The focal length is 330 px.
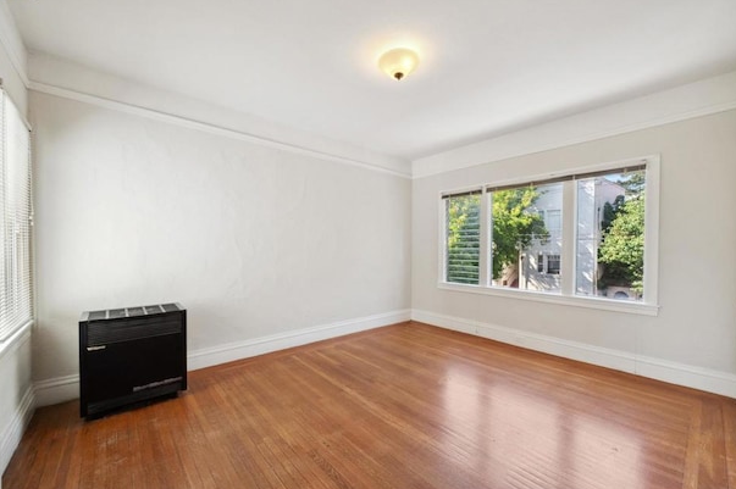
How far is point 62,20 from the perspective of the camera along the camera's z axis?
216cm

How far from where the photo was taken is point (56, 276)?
2.62 meters

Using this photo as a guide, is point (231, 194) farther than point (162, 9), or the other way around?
point (231, 194)

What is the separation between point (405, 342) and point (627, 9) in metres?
3.70

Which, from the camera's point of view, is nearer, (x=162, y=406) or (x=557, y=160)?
(x=162, y=406)

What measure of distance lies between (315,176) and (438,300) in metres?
2.64

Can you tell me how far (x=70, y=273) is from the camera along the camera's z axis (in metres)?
2.67

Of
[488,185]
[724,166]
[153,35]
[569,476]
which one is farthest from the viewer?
[488,185]

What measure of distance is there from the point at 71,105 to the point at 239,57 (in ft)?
4.81

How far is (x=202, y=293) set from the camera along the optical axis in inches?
132

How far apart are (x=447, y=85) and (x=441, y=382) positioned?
8.87 ft

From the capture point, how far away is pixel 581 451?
1993 millimetres

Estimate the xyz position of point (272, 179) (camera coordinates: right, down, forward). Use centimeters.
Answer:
(-112, -76, 386)

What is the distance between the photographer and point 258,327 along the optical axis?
3750 millimetres

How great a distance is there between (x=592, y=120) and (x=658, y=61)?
0.95m

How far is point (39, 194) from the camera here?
255 centimetres

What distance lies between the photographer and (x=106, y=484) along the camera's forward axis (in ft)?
5.68

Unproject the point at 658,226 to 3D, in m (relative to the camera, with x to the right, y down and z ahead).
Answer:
(2.74, -0.17, 3.04)

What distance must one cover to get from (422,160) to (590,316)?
3.18 m

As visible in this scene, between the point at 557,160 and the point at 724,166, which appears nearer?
the point at 724,166

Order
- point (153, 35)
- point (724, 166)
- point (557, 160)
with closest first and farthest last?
point (153, 35) → point (724, 166) → point (557, 160)

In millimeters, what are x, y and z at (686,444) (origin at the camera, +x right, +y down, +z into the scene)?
(2029, 1274, 2046)

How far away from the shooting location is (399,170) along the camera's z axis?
5.28 metres
